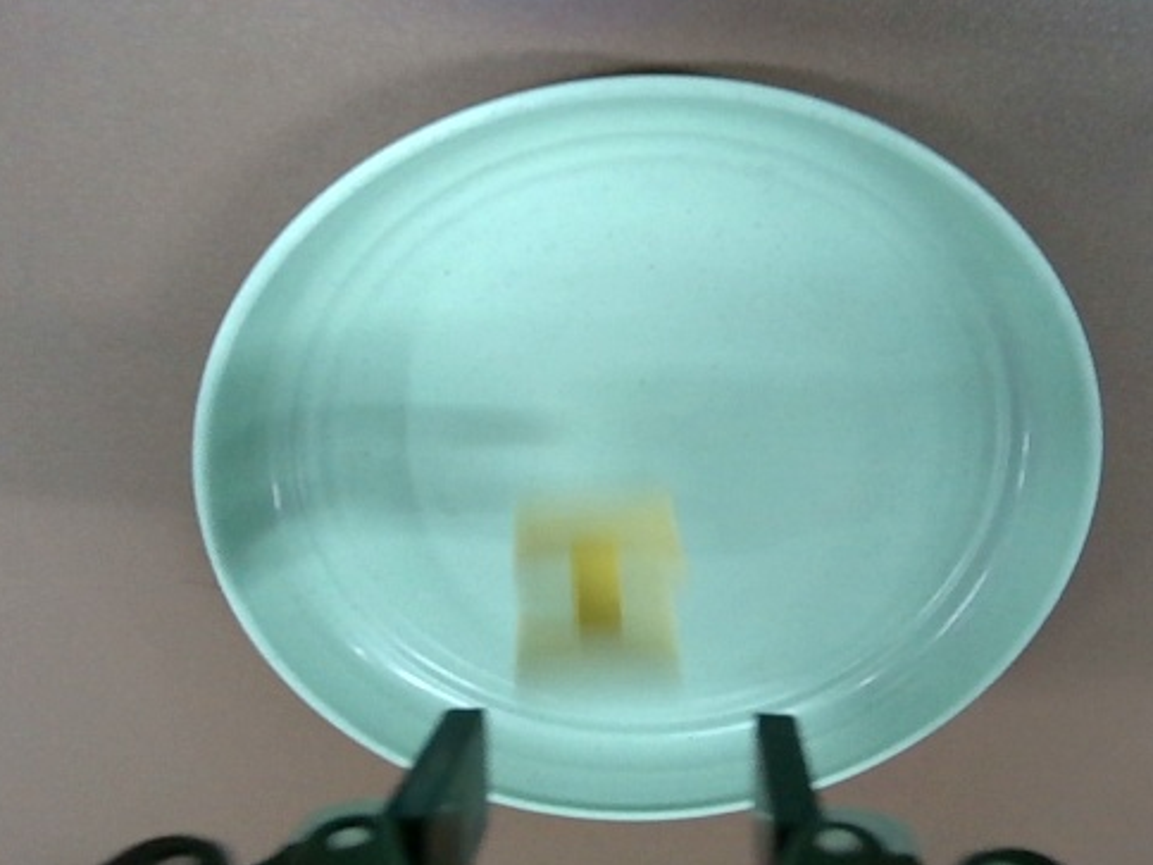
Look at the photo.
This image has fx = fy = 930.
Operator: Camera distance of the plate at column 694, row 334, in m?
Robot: approximately 0.207 m
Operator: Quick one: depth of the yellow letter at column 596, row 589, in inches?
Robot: approximately 9.6 in
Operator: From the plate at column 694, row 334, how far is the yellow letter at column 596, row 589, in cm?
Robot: approximately 7.6 cm
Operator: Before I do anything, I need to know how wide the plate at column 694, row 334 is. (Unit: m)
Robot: approximately 0.192 m
